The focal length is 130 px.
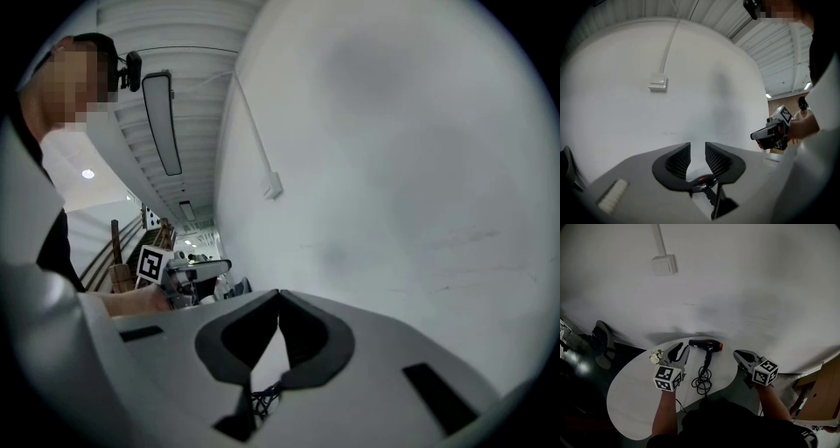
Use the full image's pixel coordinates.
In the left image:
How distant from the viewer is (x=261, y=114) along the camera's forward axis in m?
0.51

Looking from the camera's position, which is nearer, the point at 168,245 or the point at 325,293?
the point at 325,293

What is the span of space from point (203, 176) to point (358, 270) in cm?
259.2

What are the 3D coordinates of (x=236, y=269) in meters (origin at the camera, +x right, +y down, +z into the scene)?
(-0.730, 0.751, 2.017)

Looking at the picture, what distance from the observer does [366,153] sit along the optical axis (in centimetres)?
22.5

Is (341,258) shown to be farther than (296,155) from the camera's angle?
No

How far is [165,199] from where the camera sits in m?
2.22

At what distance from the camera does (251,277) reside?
1.27 metres

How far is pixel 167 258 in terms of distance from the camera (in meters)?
0.21

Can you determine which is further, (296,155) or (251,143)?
(251,143)

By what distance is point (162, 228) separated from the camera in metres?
2.33

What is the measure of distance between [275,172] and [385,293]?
0.52 meters

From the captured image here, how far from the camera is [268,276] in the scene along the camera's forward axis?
0.84 meters

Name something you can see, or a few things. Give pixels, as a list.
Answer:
- cord (262, 403)

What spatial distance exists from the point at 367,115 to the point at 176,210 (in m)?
3.92

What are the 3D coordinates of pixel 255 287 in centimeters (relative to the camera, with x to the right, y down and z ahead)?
(-24.1, 62.8, 119.6)

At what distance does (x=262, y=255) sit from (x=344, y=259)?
60.8 centimetres

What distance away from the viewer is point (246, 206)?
2.937 feet
